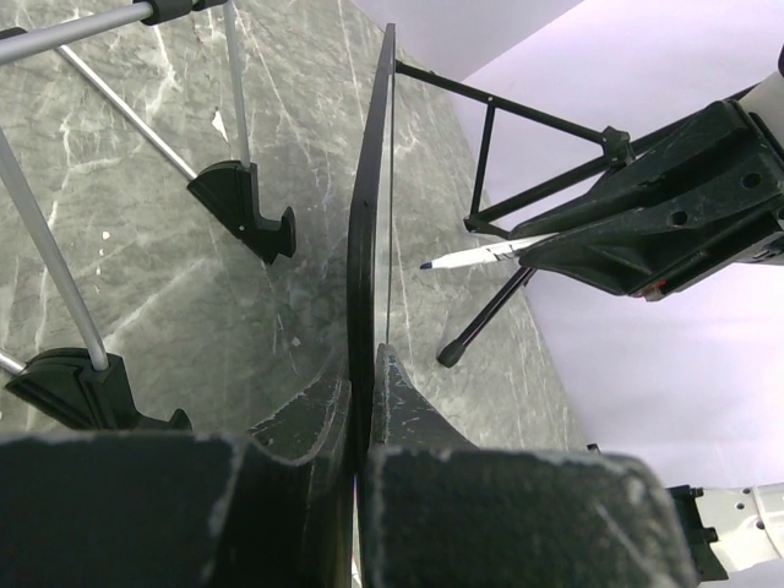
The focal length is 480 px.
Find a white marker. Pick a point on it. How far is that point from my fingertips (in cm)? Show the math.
Where the fingertips would meet: pixel (371, 354), depth ≈ 14.9 cm
White marker: pixel (507, 250), depth ≈ 26.1 cm
Forward = object depth - fingertip depth = 26.1 - 14.9 = 11.2 cm
Right of the fingertips ≈ 7.0 cm
Down from the fingertips ≈ -4.3 cm
Distance = √(forward² + right² + down²) = √(11.2² + 7.0² + (-4.3)²) = 13.9 cm
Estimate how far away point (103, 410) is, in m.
0.177
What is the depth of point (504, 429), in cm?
53.6
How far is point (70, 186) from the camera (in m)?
0.228
